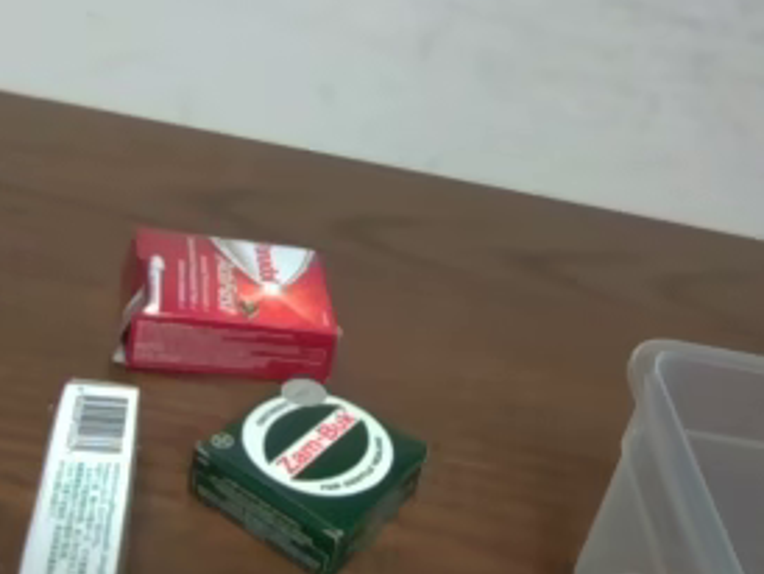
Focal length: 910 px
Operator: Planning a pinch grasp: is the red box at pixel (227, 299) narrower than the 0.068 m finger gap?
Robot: no
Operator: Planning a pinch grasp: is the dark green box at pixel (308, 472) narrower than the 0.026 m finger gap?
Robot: no
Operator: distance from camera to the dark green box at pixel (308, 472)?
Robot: Looks like 31.9 cm.
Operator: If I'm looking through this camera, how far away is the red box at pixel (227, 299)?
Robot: I'd estimate 38.5 cm.
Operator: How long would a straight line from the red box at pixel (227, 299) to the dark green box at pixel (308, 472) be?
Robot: Approximately 9.9 cm.
